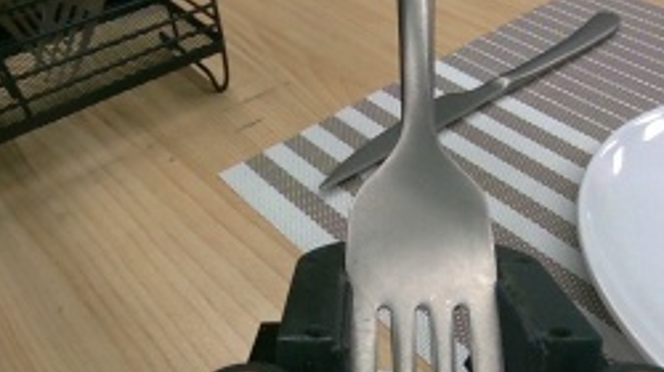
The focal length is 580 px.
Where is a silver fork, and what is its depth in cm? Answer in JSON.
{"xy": [418, 232], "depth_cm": 9.8}
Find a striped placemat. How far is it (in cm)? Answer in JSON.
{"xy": [524, 142], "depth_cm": 28.2}
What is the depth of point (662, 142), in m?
0.259
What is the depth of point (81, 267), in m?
0.239
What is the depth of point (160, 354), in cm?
20.9
